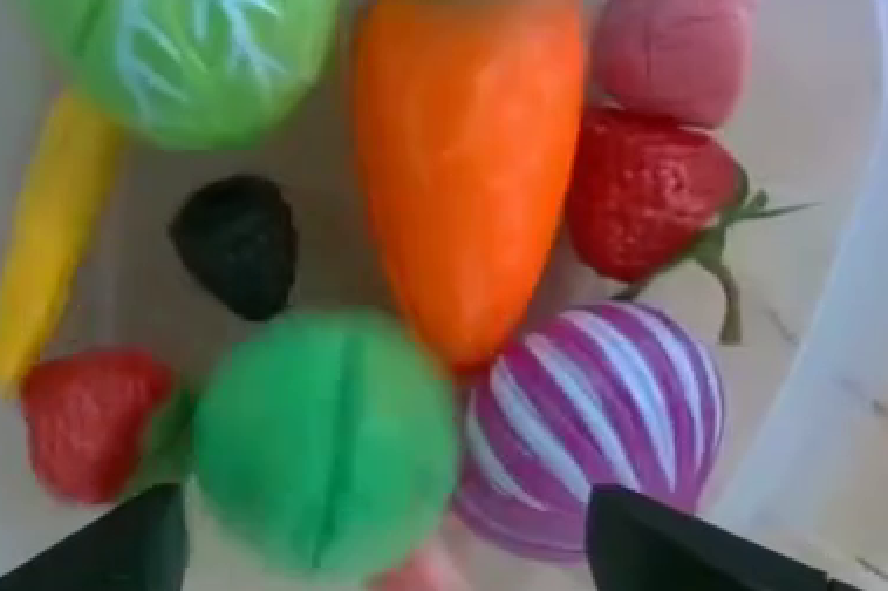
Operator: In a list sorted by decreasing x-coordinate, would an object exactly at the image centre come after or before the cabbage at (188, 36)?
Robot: Before
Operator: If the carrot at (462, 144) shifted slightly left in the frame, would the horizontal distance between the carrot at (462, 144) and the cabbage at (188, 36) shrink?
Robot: Yes
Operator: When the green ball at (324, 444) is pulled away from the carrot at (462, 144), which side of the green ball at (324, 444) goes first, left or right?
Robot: Left
